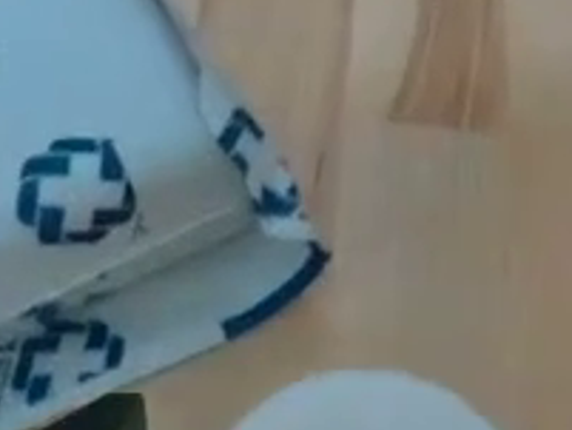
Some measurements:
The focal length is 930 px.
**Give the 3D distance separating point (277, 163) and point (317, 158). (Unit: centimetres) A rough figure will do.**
5

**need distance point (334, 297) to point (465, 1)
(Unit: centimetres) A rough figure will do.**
11

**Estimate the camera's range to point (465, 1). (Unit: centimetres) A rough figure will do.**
28

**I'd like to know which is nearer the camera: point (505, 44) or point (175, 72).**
point (175, 72)

